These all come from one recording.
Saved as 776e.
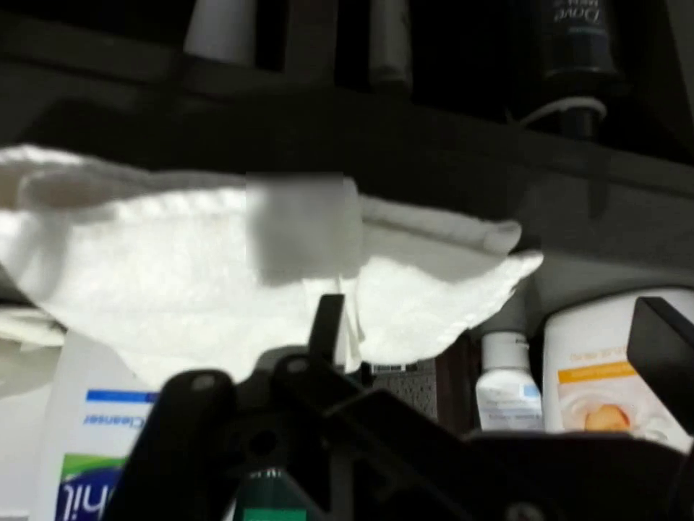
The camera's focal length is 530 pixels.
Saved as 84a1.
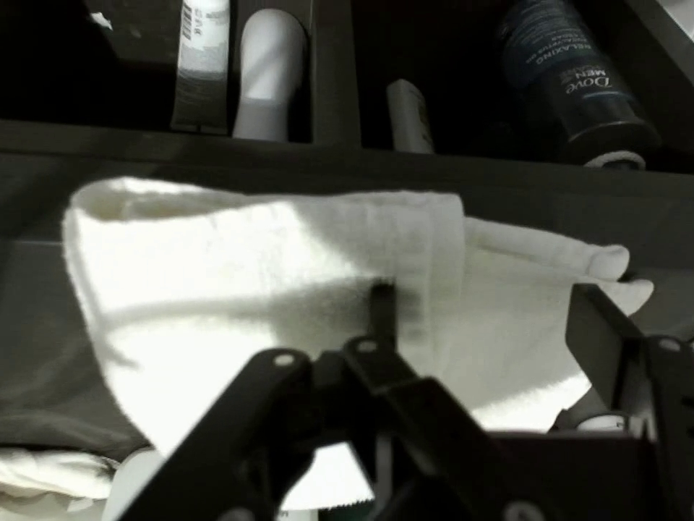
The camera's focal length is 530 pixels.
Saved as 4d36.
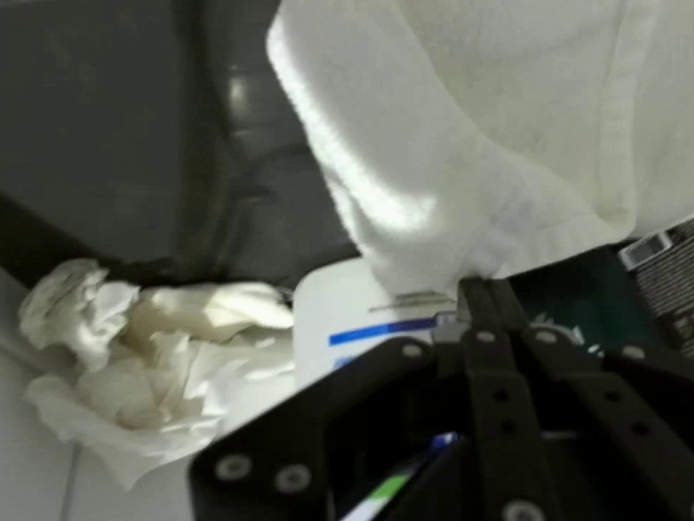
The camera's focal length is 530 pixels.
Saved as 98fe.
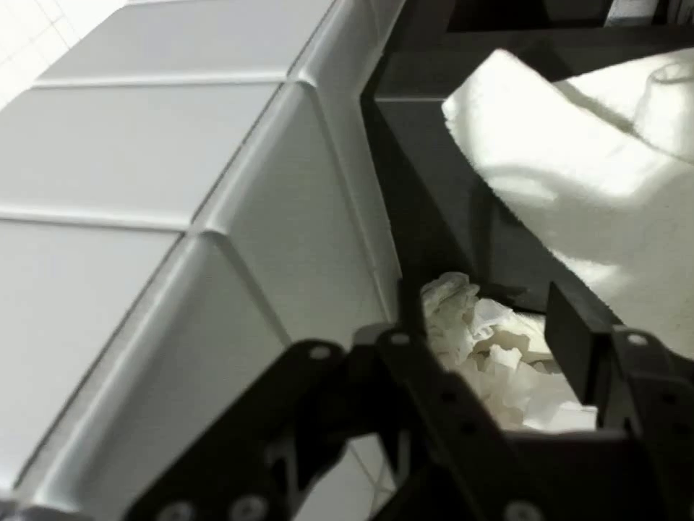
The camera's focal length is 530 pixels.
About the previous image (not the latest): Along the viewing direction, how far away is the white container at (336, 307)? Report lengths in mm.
Its depth is about 260 mm.
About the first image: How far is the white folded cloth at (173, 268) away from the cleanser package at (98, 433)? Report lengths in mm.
Just about 157 mm.
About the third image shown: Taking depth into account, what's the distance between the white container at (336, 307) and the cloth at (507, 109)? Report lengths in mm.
Estimated: 129 mm.
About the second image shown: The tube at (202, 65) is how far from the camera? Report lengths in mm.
About 412 mm.
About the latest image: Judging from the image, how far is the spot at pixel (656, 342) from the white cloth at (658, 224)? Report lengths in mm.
~89 mm
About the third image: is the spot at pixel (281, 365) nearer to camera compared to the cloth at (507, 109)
Nope
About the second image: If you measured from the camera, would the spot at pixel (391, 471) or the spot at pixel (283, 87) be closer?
Pretty sure it's the spot at pixel (391, 471).
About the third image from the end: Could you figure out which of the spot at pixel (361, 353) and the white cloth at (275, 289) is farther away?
The white cloth at (275, 289) is the farther one.
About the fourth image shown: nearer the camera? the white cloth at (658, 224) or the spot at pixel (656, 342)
I'd say the spot at pixel (656, 342).
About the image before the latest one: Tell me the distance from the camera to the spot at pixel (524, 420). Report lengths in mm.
Its depth is about 88 mm.
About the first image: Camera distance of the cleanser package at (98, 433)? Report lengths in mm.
Depth: 280 mm.
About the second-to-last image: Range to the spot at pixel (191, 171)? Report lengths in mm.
Close to 220 mm.
